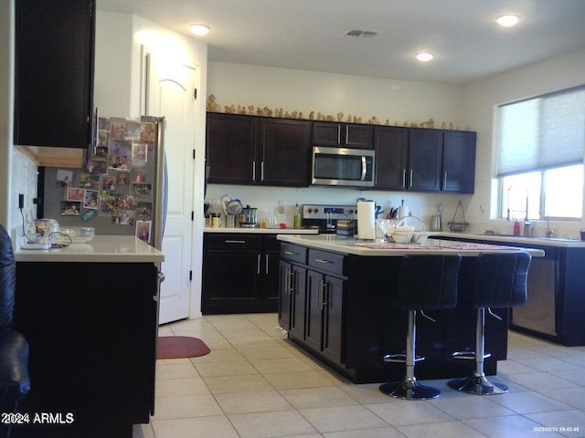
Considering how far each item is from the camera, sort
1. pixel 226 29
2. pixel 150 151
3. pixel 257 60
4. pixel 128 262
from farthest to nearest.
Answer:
1. pixel 257 60
2. pixel 226 29
3. pixel 150 151
4. pixel 128 262

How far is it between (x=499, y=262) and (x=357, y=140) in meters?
3.34

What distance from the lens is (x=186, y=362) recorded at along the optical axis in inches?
155

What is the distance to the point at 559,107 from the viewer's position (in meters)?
5.68

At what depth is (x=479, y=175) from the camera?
6.83 meters

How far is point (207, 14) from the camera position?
4.76m

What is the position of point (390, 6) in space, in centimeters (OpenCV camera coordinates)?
(76, -164, 442)

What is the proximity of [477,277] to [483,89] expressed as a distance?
409 cm

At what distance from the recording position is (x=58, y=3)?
8.20ft

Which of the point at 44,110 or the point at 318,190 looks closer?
the point at 44,110

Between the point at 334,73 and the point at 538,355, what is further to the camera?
the point at 334,73

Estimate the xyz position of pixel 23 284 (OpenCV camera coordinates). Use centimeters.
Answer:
(-110, 27, 234)

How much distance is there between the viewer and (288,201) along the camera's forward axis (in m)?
6.55

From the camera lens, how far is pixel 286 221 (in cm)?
655

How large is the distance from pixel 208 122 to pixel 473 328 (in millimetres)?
3441

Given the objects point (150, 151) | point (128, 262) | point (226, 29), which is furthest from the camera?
point (226, 29)

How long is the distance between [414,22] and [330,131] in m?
1.80

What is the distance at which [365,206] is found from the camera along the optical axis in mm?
4035

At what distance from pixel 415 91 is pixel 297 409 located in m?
4.91

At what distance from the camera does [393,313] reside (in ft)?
11.6

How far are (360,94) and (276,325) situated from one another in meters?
3.01

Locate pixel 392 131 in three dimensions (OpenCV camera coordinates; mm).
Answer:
(1140, -994, 6547)
